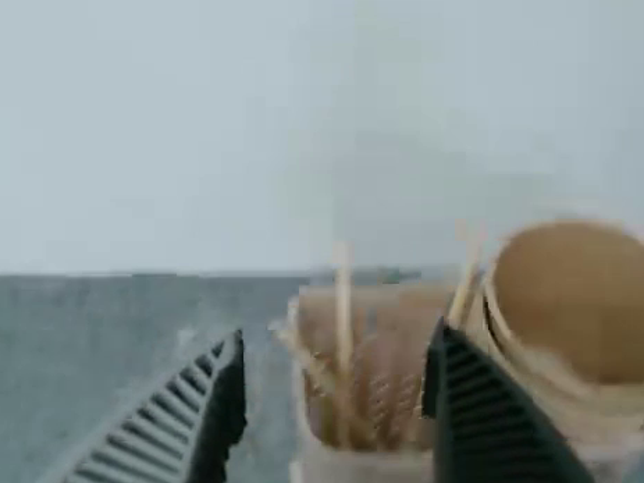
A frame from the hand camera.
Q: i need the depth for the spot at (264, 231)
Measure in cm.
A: 46.2 centimetres
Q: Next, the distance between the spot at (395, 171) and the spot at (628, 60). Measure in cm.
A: 15.2 centimetres
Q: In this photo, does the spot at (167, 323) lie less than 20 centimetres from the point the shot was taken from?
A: Nope
